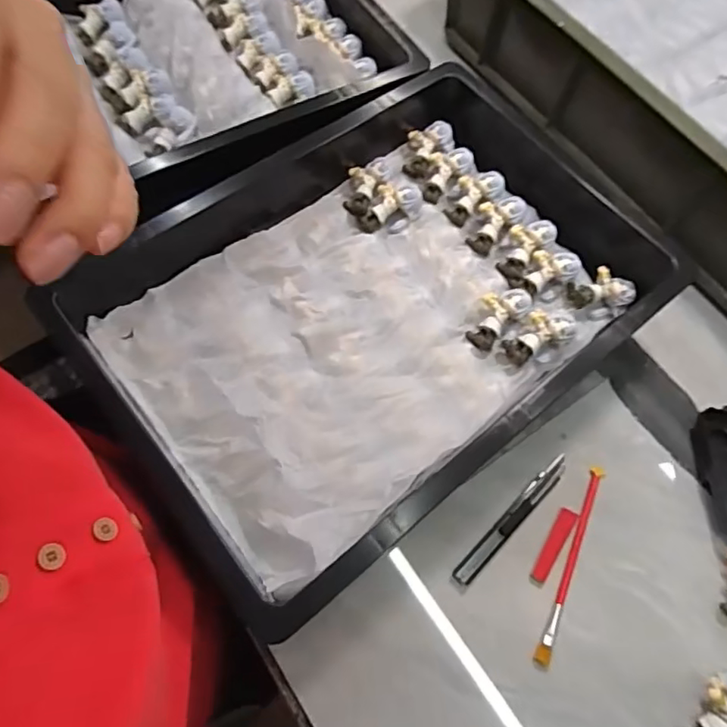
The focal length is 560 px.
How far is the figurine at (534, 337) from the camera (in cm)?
48.7
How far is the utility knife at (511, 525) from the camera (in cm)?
46.4
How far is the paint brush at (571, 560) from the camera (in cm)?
45.4
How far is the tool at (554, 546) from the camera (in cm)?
46.0
